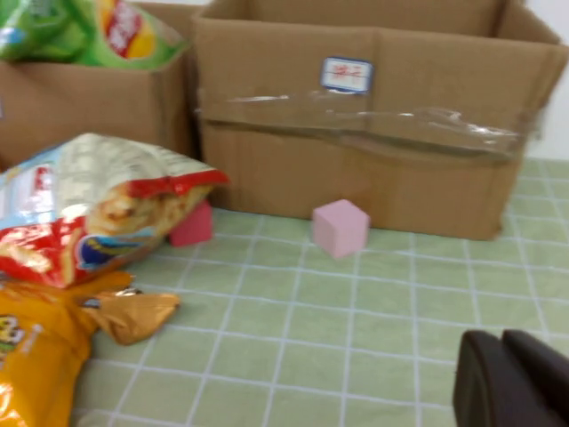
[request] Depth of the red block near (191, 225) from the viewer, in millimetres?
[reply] 483 millimetres from the camera.
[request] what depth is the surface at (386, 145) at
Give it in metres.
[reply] 0.460 metres from the camera.
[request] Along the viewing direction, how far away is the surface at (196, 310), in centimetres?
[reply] It's roughly 43.2 centimetres from the lens.
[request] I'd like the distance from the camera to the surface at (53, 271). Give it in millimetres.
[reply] Somewhere near 390 millimetres.
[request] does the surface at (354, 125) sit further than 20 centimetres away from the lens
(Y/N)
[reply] Y
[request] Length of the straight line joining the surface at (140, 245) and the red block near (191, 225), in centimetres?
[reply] They're about 7.5 centimetres apart.
